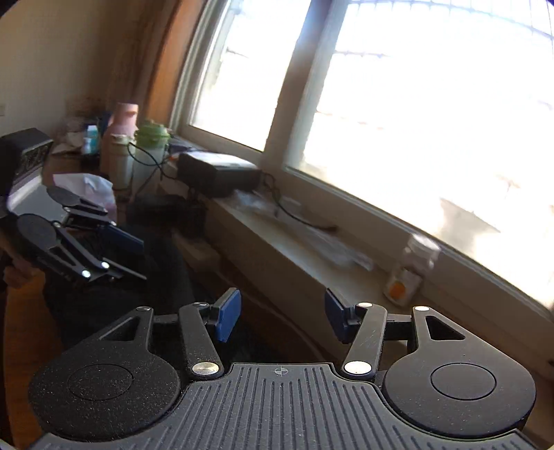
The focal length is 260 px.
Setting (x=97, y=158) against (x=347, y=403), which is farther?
(x=97, y=158)

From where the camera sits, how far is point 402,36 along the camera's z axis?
0.33m

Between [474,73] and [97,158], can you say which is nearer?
[474,73]

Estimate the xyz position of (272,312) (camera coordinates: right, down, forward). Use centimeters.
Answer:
(-1.6, 11.5, 36.6)

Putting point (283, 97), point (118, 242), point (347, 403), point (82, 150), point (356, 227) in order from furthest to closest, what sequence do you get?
point (82, 150) → point (283, 97) → point (356, 227) → point (118, 242) → point (347, 403)

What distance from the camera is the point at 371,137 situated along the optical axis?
409mm

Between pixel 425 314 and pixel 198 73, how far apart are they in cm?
118.3

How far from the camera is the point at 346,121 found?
437 millimetres

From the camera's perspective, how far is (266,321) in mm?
345

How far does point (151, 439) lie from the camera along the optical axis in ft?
0.11

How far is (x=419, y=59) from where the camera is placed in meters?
0.32

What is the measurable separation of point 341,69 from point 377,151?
19.1 cm

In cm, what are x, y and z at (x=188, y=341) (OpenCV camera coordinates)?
(-2.8, 3.2, 6.9)

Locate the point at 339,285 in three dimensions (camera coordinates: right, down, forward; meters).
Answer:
(0.067, 0.062, 0.302)

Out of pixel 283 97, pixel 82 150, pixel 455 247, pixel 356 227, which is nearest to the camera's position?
pixel 455 247

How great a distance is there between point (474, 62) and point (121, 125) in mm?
918

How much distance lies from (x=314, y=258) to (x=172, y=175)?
0.43 m

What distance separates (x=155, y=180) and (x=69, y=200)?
41.8 centimetres

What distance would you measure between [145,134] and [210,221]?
30.7 cm

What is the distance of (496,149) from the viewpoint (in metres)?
0.27

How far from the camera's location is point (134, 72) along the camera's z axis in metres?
1.06

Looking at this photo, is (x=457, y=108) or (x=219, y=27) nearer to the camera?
(x=457, y=108)

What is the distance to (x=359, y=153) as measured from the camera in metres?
0.43
